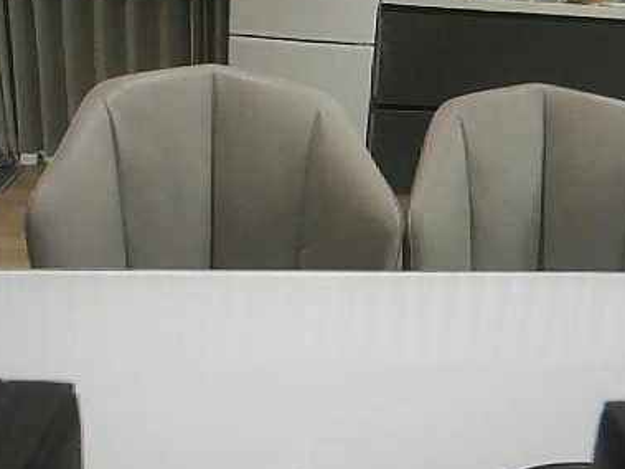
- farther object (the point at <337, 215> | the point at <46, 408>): point at <337, 215>
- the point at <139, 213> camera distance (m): 1.10
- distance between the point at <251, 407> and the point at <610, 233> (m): 0.78
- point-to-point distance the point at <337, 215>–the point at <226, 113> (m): 0.22
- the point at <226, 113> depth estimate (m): 1.15
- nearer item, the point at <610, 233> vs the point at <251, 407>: point at <251, 407>
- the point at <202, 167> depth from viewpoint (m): 1.15
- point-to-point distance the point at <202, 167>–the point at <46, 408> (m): 1.06
